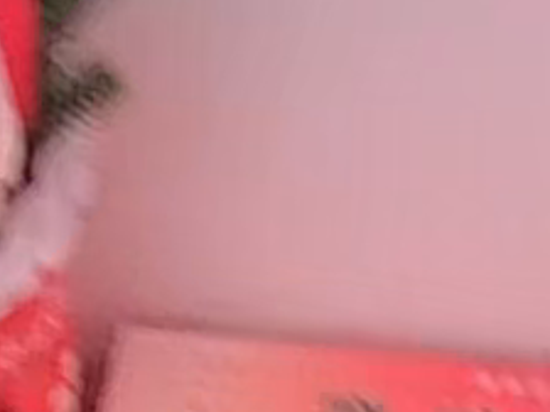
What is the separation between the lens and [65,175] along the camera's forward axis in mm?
495

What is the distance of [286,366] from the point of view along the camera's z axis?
0.65 m

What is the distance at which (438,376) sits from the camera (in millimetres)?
646

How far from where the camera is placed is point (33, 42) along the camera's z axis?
458mm

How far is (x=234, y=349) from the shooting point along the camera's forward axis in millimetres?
651

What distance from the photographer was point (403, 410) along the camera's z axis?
25.16 inches

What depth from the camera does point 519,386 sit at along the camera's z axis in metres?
0.64
